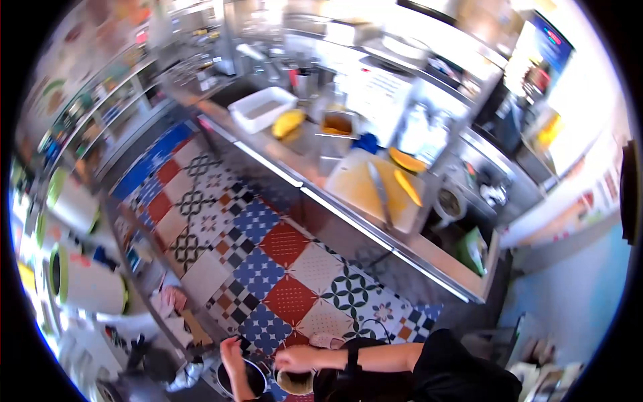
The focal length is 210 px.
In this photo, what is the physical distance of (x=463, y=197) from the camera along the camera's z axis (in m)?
0.900

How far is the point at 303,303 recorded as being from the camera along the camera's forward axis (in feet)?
4.328

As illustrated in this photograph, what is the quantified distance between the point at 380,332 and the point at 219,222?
156.8 centimetres

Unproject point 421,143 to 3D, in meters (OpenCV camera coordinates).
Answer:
(0.469, -0.240, 0.895)

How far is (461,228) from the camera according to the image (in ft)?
3.212

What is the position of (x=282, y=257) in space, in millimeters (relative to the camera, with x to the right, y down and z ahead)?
(-314, 482, 1478)

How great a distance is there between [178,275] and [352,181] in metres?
1.527

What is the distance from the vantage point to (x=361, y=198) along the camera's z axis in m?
0.821

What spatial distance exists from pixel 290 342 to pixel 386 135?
1457 millimetres

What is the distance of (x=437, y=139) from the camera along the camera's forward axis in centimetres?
80.2

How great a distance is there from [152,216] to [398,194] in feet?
7.411

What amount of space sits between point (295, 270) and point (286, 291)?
181 millimetres

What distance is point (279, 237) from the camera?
155.9cm

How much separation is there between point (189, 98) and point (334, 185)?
1785mm

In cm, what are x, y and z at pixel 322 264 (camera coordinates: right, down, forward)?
(-1.1, 52.3, 145.3)

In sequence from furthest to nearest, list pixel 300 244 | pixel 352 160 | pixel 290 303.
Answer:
pixel 300 244, pixel 290 303, pixel 352 160

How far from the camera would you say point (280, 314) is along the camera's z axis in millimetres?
1270

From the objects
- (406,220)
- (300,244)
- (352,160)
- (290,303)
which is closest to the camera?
(406,220)

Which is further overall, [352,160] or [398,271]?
[398,271]

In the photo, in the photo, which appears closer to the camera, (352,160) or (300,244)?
(352,160)

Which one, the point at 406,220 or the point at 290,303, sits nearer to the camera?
the point at 406,220

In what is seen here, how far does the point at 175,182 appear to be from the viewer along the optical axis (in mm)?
1796

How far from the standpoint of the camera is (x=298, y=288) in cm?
137.5
